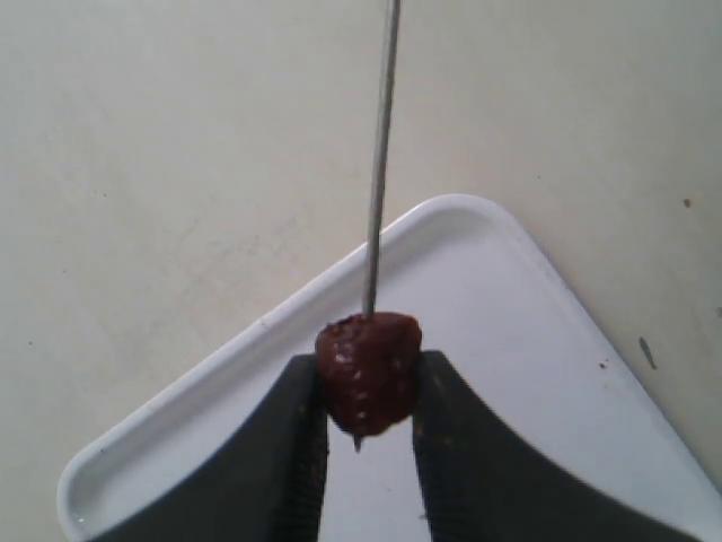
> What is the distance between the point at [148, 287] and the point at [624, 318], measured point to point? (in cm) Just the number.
21.7
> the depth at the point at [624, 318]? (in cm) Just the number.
23.2
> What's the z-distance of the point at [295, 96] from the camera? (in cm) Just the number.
25.4
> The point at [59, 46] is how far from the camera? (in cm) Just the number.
27.5
